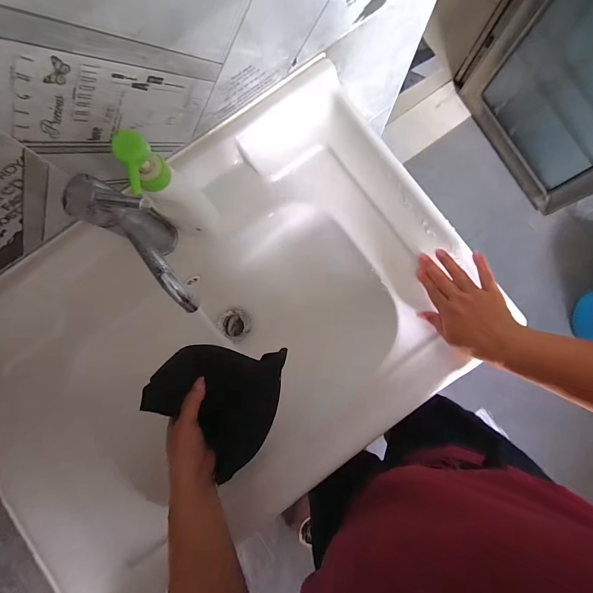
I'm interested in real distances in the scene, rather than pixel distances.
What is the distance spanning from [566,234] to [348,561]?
153.5 cm

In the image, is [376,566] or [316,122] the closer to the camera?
[376,566]

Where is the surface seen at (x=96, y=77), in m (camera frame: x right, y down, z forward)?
(-0.185, -0.203, 0.307)

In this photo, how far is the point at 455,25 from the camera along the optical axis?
5.475 ft

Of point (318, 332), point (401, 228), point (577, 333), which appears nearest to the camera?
point (401, 228)

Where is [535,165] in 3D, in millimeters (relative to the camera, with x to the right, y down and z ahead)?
(899, -492, 1244)

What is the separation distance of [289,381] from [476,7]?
2.010 meters

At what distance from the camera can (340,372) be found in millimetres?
577

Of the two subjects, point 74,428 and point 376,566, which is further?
point 74,428

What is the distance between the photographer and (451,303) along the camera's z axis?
0.436 m

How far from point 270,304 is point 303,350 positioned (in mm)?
101

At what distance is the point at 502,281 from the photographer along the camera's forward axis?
143.0cm

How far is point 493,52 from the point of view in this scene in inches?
45.30

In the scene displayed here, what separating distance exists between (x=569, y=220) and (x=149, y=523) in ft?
5.438

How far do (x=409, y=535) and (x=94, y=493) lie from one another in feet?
1.448

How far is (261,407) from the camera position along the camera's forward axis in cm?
43.3

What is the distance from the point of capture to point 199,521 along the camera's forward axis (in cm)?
38.1

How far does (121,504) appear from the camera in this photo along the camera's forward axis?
1.628 feet

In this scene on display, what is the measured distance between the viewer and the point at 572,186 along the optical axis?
1170 mm

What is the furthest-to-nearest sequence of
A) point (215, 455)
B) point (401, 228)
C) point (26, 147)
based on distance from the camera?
point (401, 228), point (215, 455), point (26, 147)

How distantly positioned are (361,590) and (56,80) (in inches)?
21.62

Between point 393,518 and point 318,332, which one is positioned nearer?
point 393,518

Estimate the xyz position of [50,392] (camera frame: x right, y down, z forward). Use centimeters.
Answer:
(-37.8, 14.8, 50.8)
